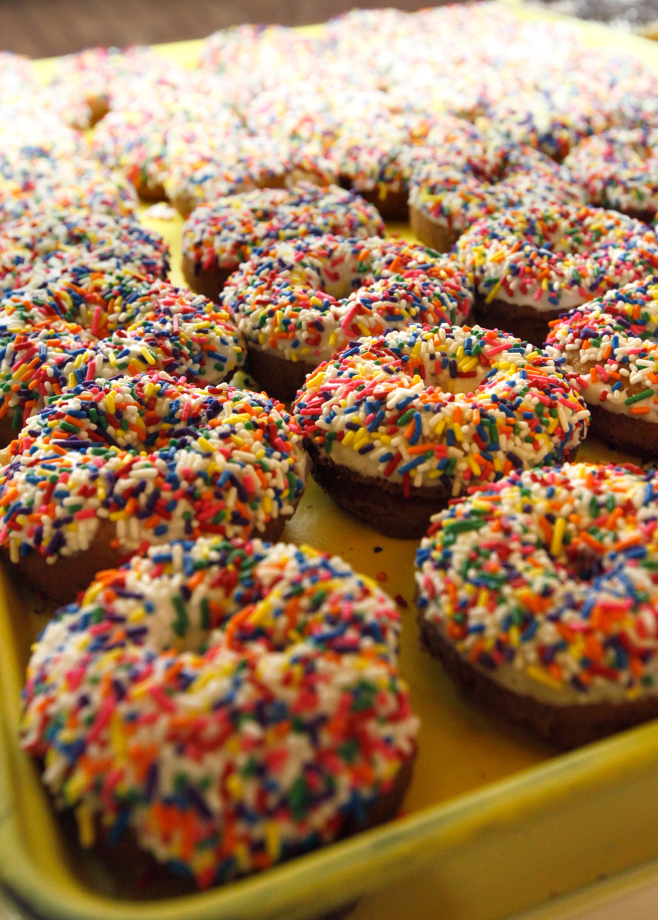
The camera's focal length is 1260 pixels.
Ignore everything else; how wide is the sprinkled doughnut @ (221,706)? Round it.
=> Around 3 in.
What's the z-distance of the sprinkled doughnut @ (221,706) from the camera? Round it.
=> Around 11 in.
